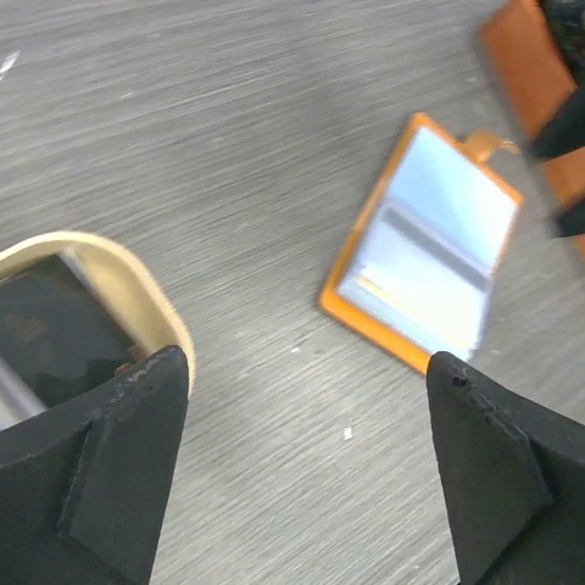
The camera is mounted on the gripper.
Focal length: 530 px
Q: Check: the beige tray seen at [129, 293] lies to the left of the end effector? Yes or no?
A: yes
